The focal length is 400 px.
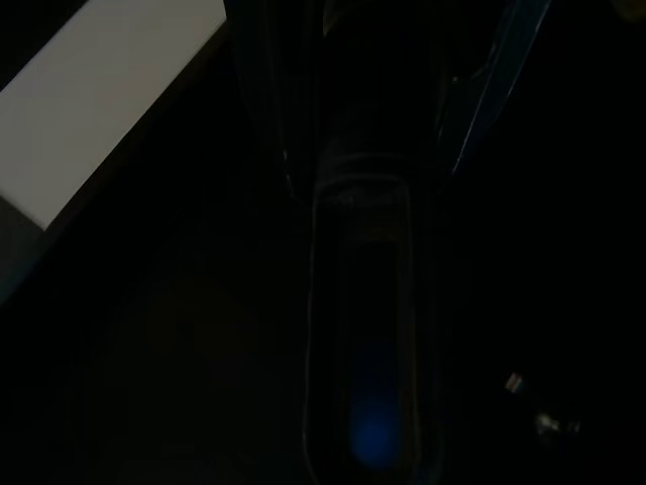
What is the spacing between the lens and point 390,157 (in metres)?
0.069

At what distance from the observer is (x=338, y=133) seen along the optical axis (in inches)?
2.87

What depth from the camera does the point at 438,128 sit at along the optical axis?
7.3 centimetres

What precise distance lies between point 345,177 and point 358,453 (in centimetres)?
4.7

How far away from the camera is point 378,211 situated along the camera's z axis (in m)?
0.071

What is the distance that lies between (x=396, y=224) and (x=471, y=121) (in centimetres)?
2.3

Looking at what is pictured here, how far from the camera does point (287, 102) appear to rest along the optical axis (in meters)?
0.070

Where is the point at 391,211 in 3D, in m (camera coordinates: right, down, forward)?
(0.012, -0.007, 0.070)

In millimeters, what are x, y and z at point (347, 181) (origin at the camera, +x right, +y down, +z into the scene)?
(4, -12, 71)

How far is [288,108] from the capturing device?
7.1 centimetres

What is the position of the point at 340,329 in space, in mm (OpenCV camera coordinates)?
(3, 14, 69)

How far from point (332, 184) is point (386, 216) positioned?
0.037 feet

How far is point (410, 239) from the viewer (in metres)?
0.068

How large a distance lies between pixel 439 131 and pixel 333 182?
0.022 meters

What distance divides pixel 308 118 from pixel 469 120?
2.9cm

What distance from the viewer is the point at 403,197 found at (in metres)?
0.070

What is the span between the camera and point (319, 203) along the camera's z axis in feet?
0.241
